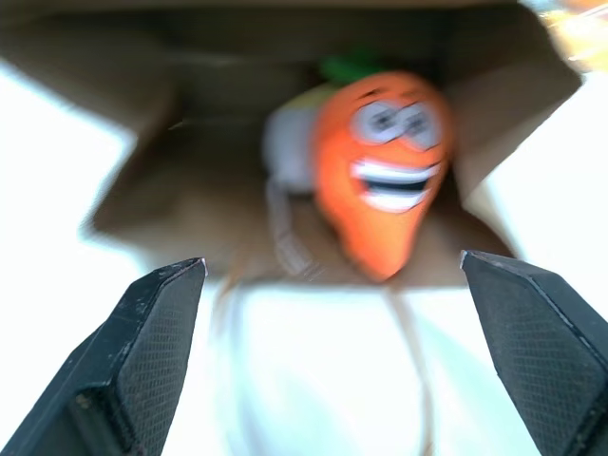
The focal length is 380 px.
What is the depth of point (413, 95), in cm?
17.8
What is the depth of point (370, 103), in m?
0.176
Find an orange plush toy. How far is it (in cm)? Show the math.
Pixel: (383, 132)
Opposite edges: (341, 238), (412, 75)
Size in the image = √((412 − 341)² + (238 − 75)²) = 178 px
Real size ≈ 8.8 cm
Distance = focal length × real size ÷ size in the image = 380 × 8.8 ÷ 178 = 18.8 cm
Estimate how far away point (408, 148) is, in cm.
17.4
